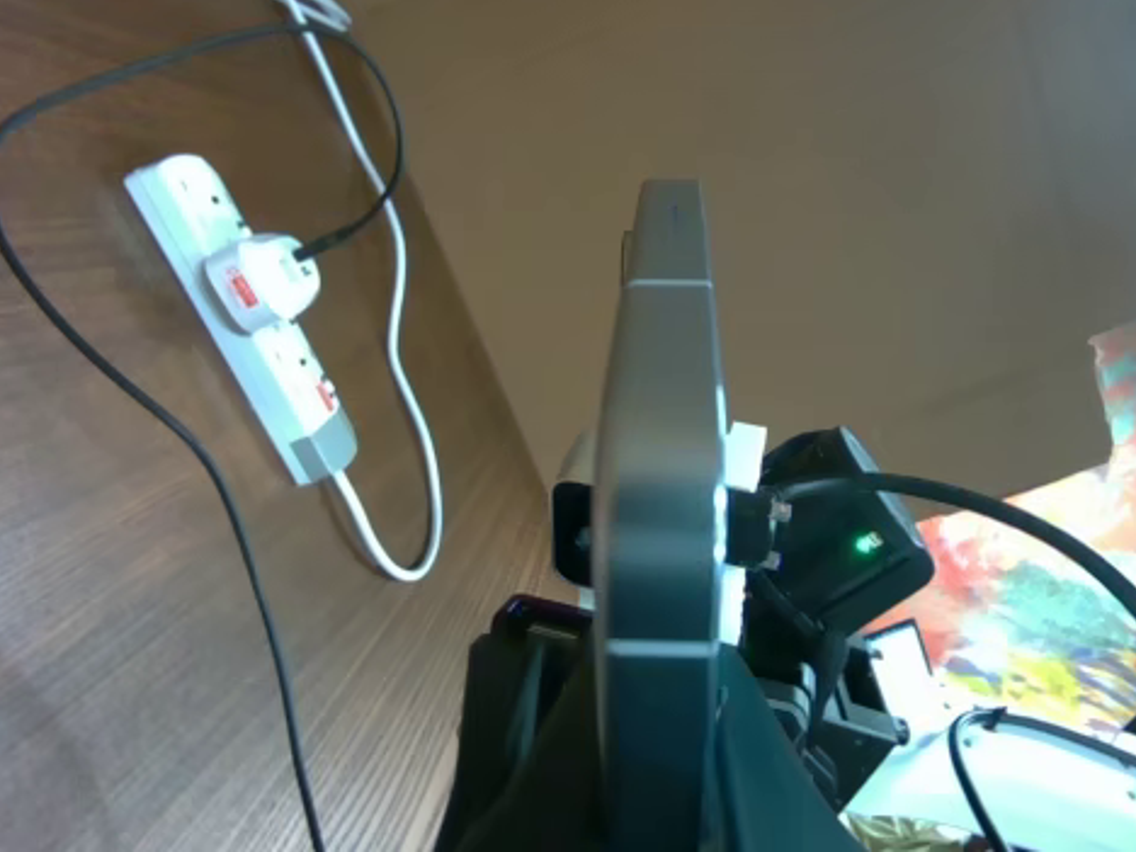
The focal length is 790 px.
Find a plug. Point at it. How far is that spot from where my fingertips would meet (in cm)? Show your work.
Where the fingertips would meet: at (652, 695), depth ≈ 9.5 cm
Plug: at (265, 282), depth ≈ 43.1 cm
Forward = object depth - fingertip depth = 43.1 - 9.5 = 33.6 cm
Right of the fingertips ≈ -21.6 cm
Down from the fingertips ≈ -10.8 cm
Distance = √(forward² + right² + down²) = √(33.6² + (-21.6)² + (-10.8)²) = 41.4 cm
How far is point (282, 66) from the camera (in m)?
0.642
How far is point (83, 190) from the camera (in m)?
0.396
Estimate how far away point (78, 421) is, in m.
0.350
